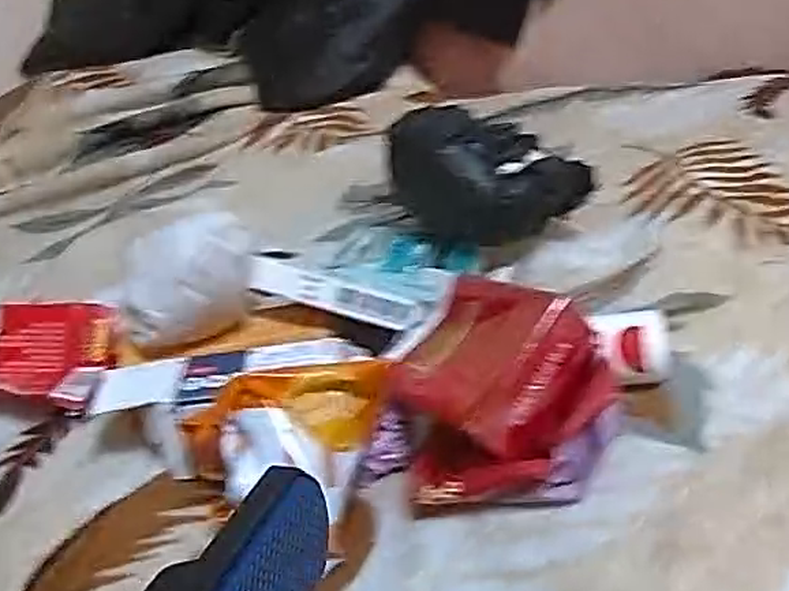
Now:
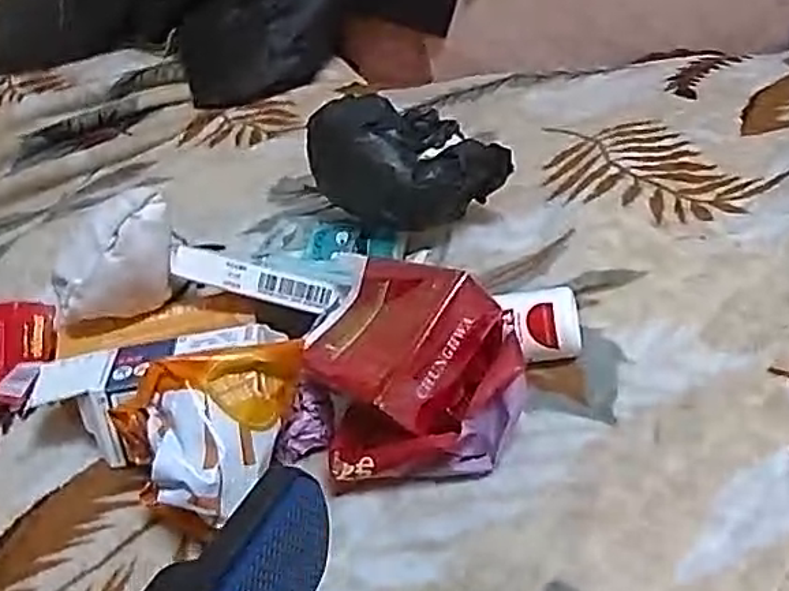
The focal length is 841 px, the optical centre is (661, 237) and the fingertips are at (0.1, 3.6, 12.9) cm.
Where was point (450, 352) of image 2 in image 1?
[544, 377]
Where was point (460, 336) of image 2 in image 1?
[556, 360]
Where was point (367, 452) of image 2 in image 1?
[453, 476]
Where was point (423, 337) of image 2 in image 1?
[517, 361]
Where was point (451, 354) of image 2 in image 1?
[545, 378]
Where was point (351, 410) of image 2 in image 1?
[434, 431]
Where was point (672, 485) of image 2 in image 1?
[763, 518]
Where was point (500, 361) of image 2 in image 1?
[593, 386]
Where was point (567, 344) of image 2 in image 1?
[656, 369]
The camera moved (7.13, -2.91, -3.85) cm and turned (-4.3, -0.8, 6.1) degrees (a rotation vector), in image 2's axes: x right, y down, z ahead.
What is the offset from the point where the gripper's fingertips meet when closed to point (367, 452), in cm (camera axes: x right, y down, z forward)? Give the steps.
Same point in image 1: (453, 476)
Lens distortion: too large to triangulate
Depth by eye ≈ 32.5 cm
Right of the camera ≈ -12.1 cm
Down from the camera ≈ 8.9 cm
From the fingertips = (right, down, depth) − fingertips = (-12.1, 8.9, 32.5) − (0.1, 3.6, 12.9) = (-12.2, 5.3, 19.6) cm
Between the fingers? no
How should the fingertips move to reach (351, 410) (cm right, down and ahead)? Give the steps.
Same point in image 1: (434, 431)
Lens distortion: too large to triangulate
Depth by eye ≈ 32.7 cm
Right of the camera ≈ -12.8 cm
Down from the camera ≈ 7.2 cm
From the fingertips = (right, down, depth) − fingertips = (-12.8, 7.2, 32.7) − (0.1, 3.6, 12.9) = (-12.9, 3.6, 19.8) cm
Between the fingers? no
